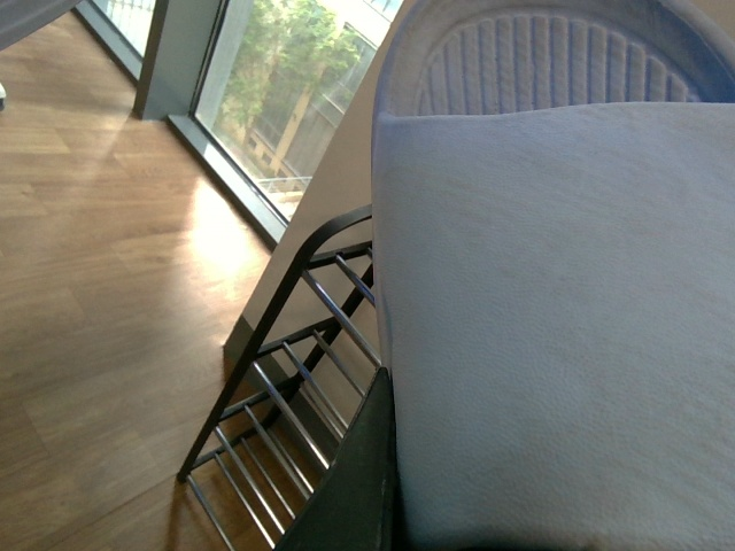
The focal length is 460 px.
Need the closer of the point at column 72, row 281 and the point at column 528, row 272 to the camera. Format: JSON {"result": "point at column 528, row 272"}
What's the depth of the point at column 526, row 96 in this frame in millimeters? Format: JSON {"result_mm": 125}
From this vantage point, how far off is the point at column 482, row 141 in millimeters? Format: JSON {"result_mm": 92}
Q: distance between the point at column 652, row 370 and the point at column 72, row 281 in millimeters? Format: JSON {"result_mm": 1059}
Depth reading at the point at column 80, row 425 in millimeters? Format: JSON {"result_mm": 723}
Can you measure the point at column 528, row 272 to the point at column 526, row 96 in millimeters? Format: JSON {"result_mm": 74}
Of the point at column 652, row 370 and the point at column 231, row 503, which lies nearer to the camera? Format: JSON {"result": "point at column 652, row 370"}
